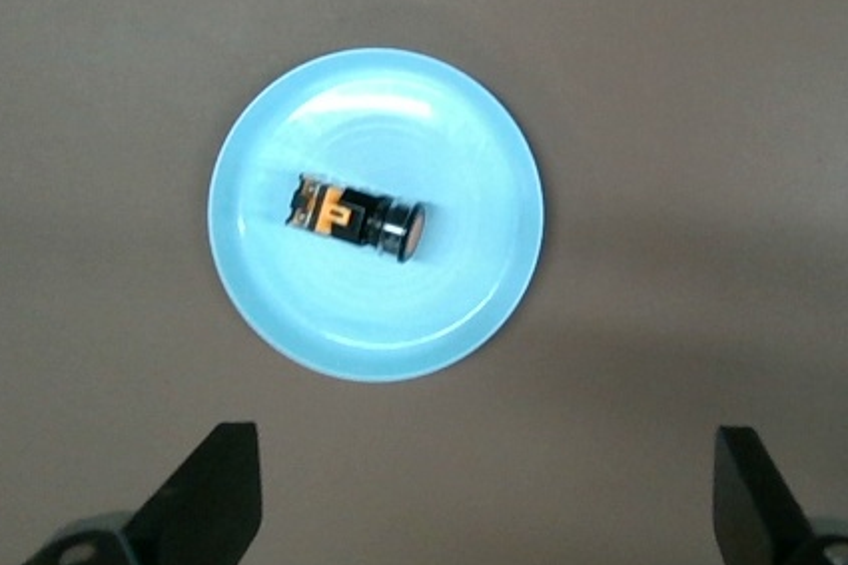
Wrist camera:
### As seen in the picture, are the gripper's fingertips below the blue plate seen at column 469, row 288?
yes

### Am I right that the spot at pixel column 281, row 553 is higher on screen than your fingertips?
no

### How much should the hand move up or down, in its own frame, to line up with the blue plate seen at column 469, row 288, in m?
0.027m down

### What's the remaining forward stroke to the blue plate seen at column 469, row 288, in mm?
280mm

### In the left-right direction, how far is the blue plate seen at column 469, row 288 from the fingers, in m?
0.028m left

